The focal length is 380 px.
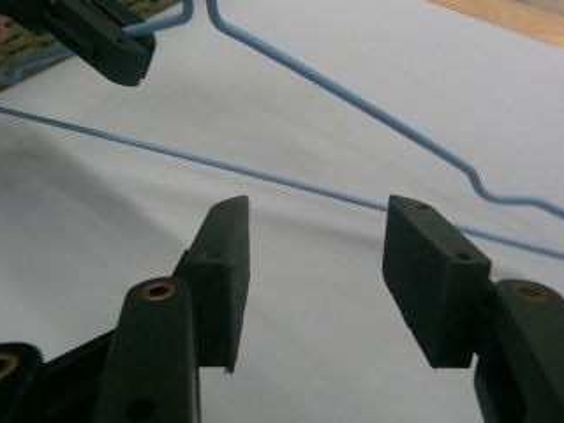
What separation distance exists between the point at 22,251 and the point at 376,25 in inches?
14.33

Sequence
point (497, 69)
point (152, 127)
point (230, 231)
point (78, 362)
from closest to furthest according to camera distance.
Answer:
point (78, 362) < point (230, 231) < point (152, 127) < point (497, 69)

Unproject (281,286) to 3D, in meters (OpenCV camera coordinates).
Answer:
(-0.001, 0.045, 0.230)

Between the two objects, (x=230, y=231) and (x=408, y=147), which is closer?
(x=230, y=231)

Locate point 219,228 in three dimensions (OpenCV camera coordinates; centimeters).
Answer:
(-1.4, 0.4, 8.8)

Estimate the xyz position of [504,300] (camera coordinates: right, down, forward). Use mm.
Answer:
(39, 16, 66)

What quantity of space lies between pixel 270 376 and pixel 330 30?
1.062 ft

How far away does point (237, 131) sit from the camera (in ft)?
1.000

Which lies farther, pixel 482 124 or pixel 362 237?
pixel 482 124

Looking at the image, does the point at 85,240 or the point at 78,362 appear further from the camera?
the point at 85,240

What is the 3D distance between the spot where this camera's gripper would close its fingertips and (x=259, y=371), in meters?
0.123

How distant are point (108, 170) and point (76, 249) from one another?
0.067 meters

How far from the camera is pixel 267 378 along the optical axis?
0.202m

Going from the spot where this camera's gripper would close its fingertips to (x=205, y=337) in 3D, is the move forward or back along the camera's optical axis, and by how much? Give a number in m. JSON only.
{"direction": "back", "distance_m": 0.035}

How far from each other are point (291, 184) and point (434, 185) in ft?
0.328

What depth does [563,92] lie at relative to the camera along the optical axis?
1.039 ft

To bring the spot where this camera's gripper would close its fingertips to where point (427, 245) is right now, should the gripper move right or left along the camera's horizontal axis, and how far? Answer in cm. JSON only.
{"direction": "right", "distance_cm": 2.2}

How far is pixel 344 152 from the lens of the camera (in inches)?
11.35

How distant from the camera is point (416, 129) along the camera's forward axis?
0.298m

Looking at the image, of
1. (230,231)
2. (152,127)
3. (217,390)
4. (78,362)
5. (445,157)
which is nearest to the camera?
(78,362)

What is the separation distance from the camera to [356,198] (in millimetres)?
264

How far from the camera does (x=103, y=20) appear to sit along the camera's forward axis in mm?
161

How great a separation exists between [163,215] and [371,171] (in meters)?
0.150

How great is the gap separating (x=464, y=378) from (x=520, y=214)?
0.391 ft

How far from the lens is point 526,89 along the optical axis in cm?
32.0

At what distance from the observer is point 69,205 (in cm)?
27.0

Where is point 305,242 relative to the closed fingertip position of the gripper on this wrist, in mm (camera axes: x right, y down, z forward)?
(6, 13, 134)
